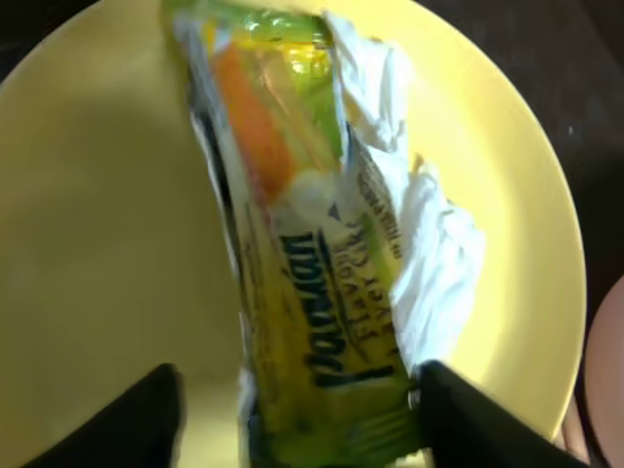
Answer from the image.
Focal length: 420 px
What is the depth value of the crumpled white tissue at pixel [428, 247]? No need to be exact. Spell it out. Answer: one hundred ten millimetres
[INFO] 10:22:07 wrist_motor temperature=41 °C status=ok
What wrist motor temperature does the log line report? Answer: 41 °C
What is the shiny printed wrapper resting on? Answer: A yellow plate
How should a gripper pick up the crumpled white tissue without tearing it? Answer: Pinch it gently
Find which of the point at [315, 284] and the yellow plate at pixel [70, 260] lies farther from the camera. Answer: the yellow plate at pixel [70, 260]
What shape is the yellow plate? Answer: The yellow plate is round.
